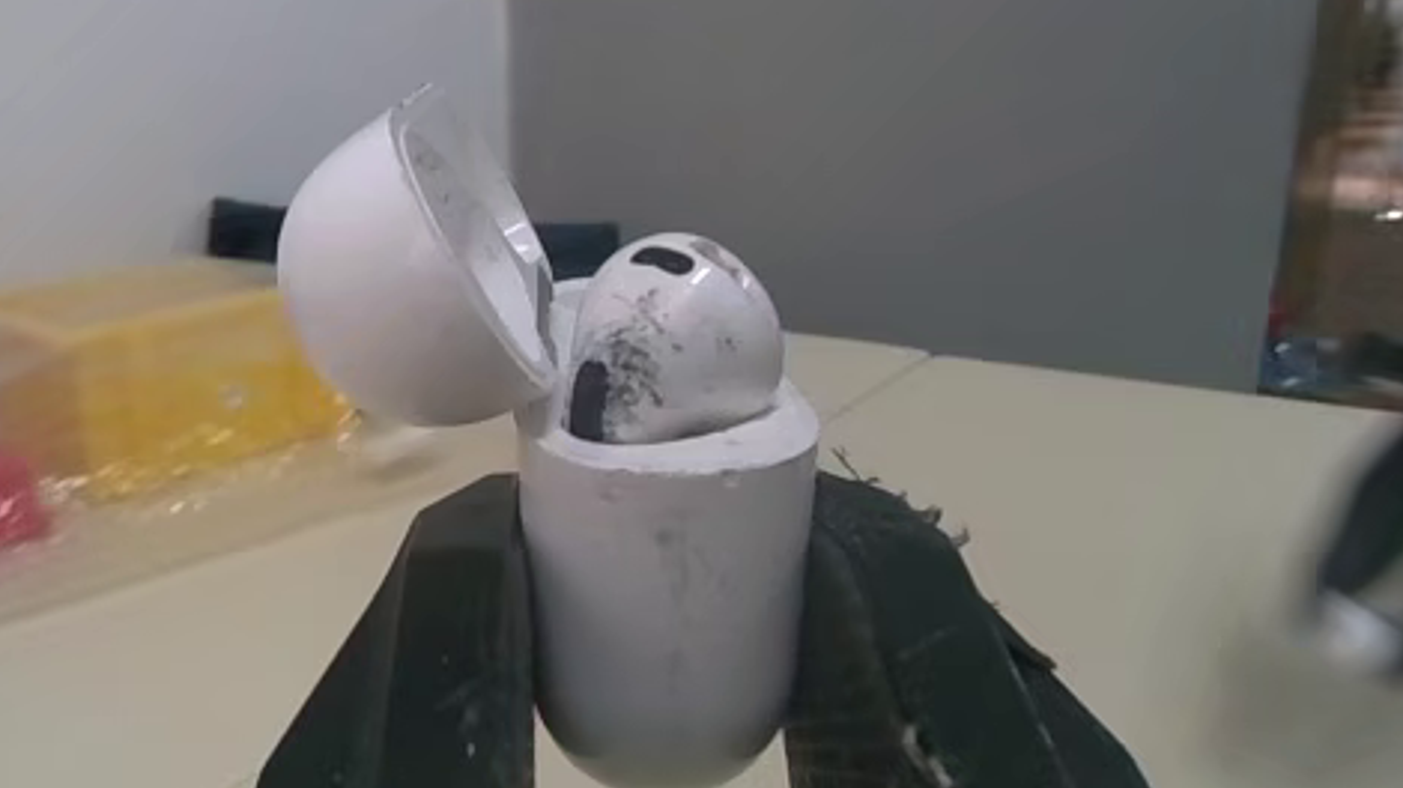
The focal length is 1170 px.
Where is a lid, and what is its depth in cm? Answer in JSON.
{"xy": [416, 276], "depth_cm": 7.0}
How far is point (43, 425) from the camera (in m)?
0.490
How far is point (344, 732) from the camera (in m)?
0.065
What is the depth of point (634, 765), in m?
0.080
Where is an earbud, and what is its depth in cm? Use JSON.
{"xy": [676, 332], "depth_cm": 7.4}
